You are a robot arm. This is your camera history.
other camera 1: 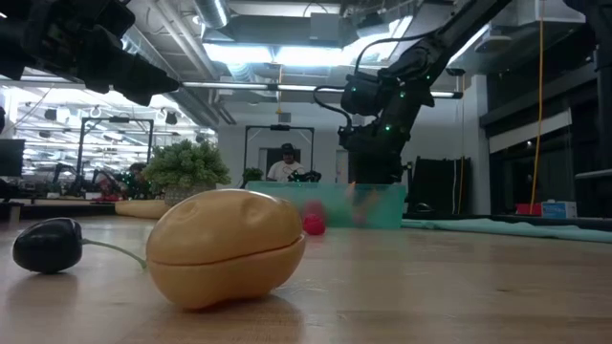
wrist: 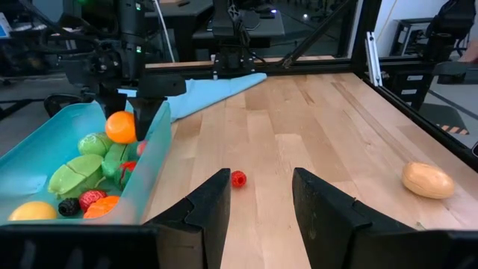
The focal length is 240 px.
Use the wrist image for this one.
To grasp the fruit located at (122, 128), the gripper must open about 0.04 m.
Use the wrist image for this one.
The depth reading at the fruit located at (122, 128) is 0.35 m.
